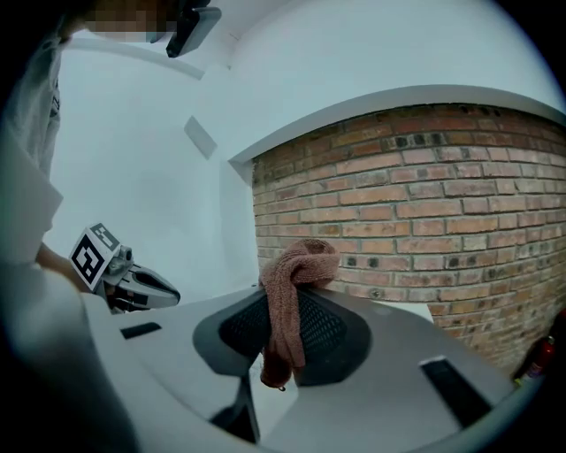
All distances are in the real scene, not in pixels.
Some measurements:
1. How much distance lies between pixel <363, 210> and pixel <382, 258>, point to point? Answer in a sentence.
From pixel <363, 210> to pixel <382, 258> it is 188 millimeters.
2. Where along the depth axis is pixel <337, 243>, counting from the camera? Answer in a sentence.
The z-distance from the camera to pixel <337, 243> is 500 millimeters.
3. Is pixel <384, 264> or is pixel <308, 157> the farther one from the camera? Answer in a sentence.
Of pixel <384, 264> and pixel <308, 157>, the one farther from the camera is pixel <308, 157>.
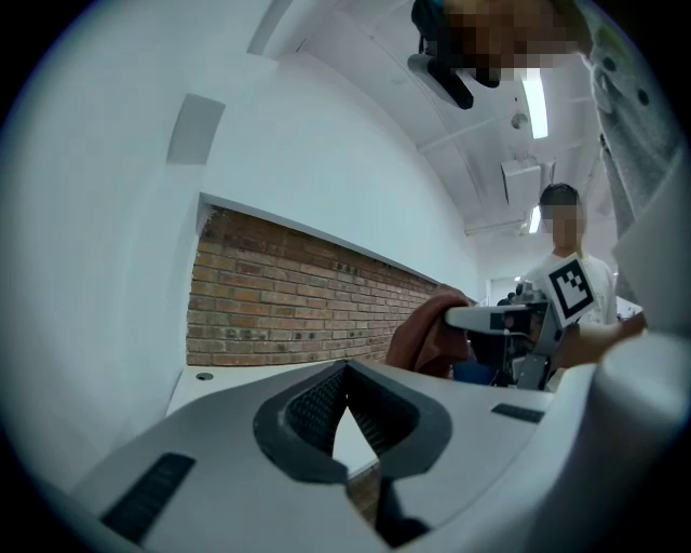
4. How much distance lies between pixel <340, 179> and pixel <332, 229>, point to point? Answer in a sentence.
From pixel <340, 179> to pixel <332, 229> it is 339 millimeters.
5. Where along the depth axis is pixel <427, 154>, counting from the camera? Answer in a sentence.
The z-distance from the camera to pixel <427, 154> is 1927 millimeters.
6. Is pixel <448, 231> or is pixel <380, 329> the farther one from the camera? Answer in a sentence.
Of pixel <448, 231> and pixel <380, 329>, the one farther from the camera is pixel <448, 231>.
